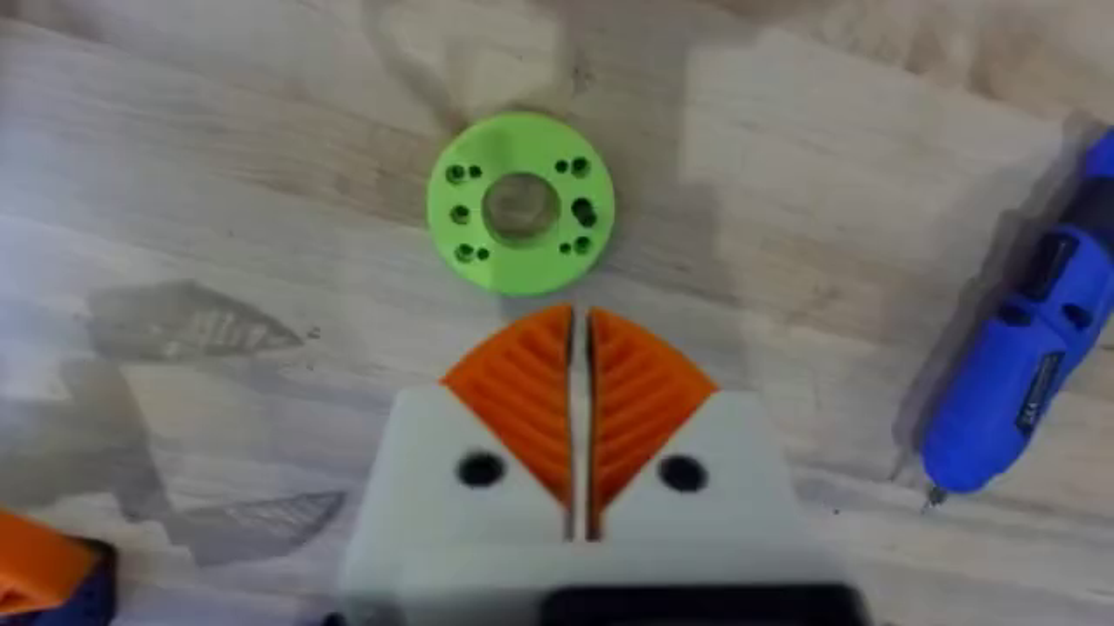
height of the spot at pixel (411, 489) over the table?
The spot at pixel (411, 489) is 22.1 cm above the table.
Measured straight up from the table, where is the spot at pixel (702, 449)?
Measured up from the table, the spot at pixel (702, 449) is at 22.3 cm.
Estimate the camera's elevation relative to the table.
The lens's height over the table is 31.3 cm.
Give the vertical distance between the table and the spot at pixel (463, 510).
The spot at pixel (463, 510) is 22.7 cm above the table.
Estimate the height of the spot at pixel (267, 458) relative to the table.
Measured up from the table, the spot at pixel (267, 458) is at 0.0 cm.
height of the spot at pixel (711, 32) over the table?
The spot at pixel (711, 32) is 0.0 cm above the table.
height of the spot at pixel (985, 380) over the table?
Relative to the table, the height of the spot at pixel (985, 380) is 3.1 cm.
